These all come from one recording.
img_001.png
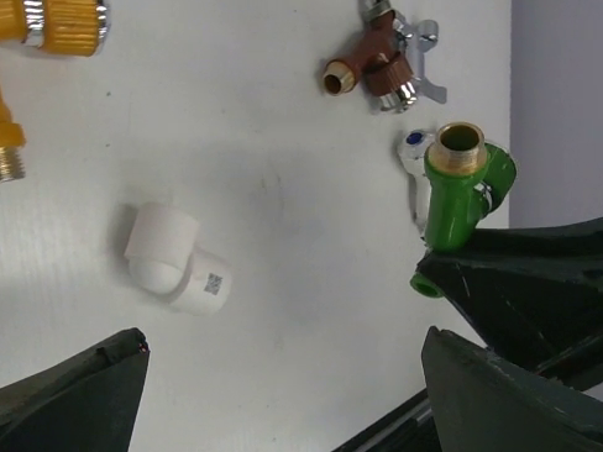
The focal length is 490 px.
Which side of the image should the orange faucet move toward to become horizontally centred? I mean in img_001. right
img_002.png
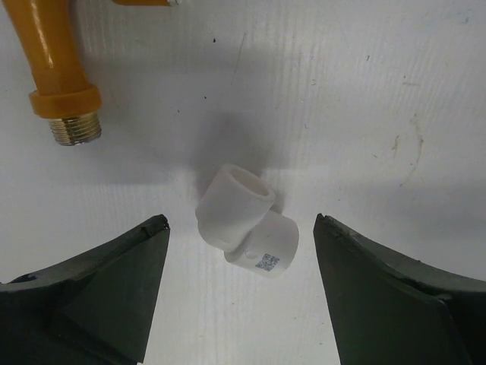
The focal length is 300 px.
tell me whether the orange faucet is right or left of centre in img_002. left
